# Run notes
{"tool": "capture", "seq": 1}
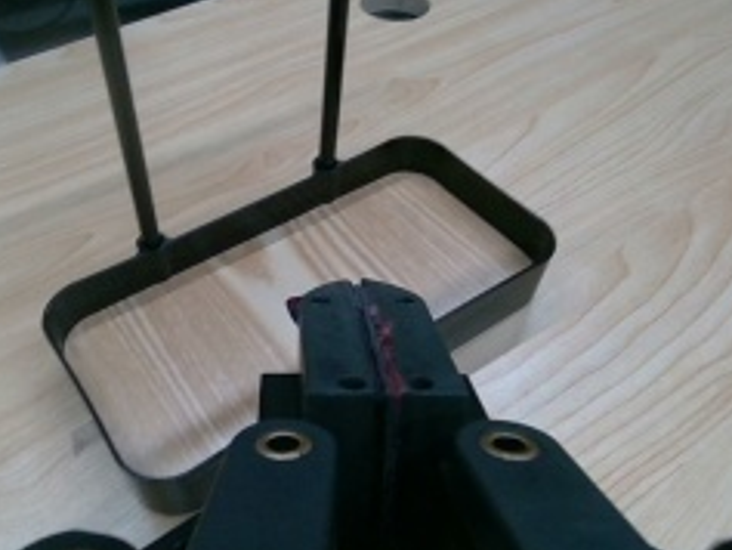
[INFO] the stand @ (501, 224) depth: 31.8 cm
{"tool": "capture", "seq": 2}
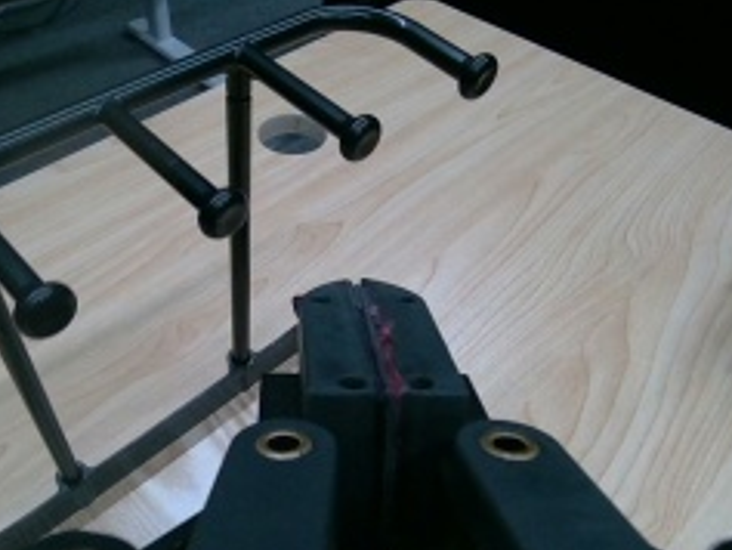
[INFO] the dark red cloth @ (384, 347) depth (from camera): 9.4 cm
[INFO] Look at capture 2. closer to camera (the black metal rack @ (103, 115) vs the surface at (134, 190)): the black metal rack @ (103, 115)
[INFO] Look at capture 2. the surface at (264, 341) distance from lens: 35.2 cm
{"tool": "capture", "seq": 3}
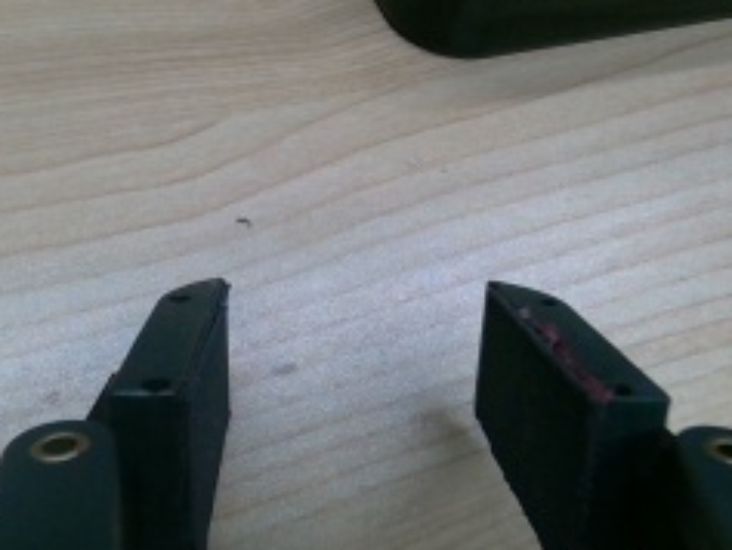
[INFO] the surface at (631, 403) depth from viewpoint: 7.0 cm
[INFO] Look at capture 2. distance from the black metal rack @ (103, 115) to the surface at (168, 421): 16.1 cm
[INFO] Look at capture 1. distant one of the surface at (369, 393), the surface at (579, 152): the surface at (579, 152)
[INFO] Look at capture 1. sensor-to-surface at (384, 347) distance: 9.4 cm
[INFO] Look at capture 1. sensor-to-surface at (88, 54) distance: 41.9 cm
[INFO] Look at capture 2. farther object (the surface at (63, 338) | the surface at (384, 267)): the surface at (384, 267)
